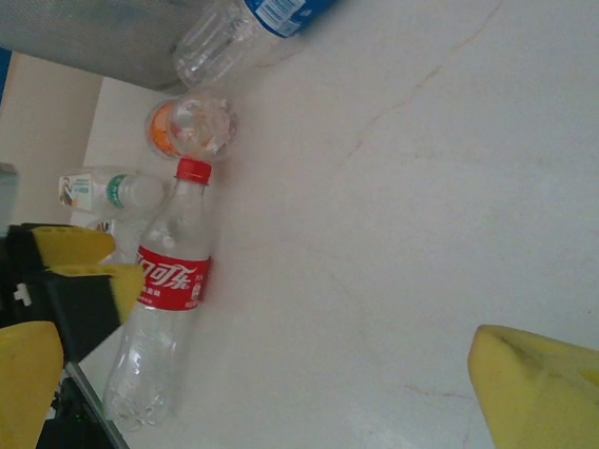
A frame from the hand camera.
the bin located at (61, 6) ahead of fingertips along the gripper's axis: 11 inches
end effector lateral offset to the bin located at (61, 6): left by 6 inches
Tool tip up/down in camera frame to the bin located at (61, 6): up
